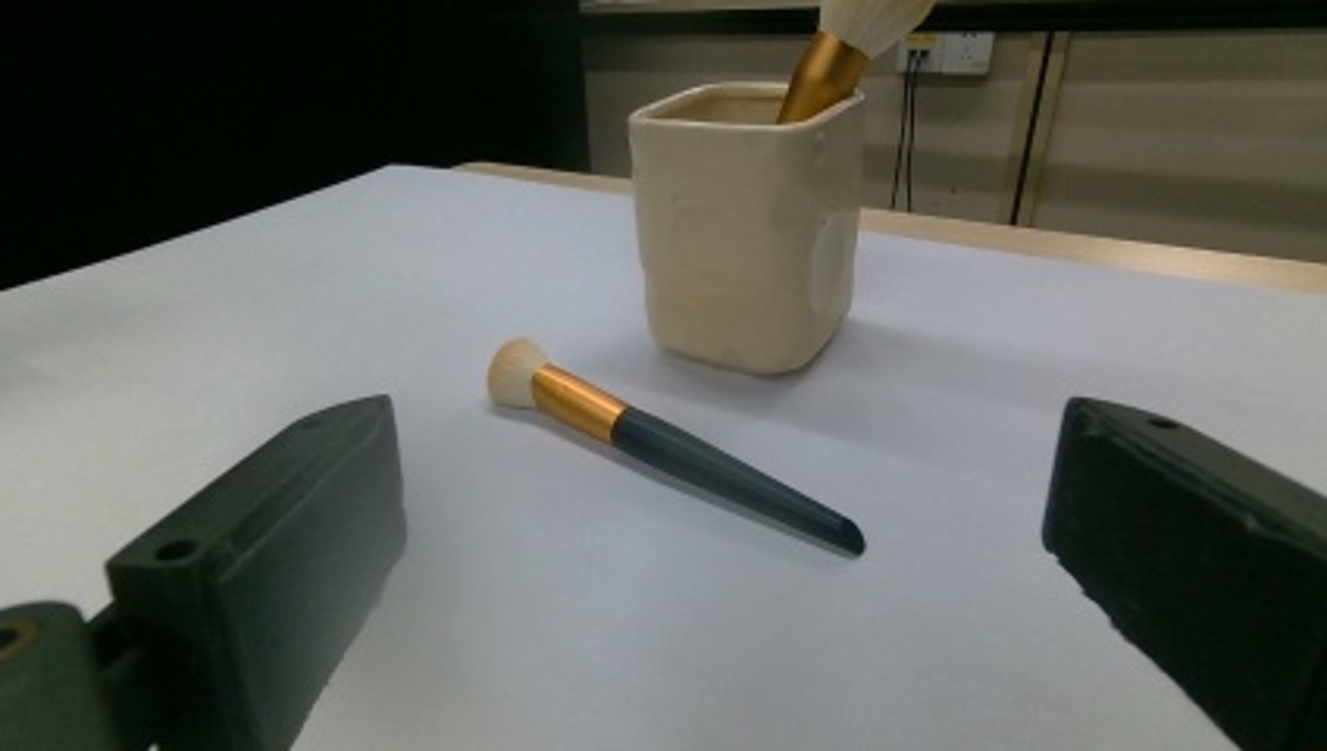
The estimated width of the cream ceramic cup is 9 cm.
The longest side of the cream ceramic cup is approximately 13 cm.
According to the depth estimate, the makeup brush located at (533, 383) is 28 cm from the camera.
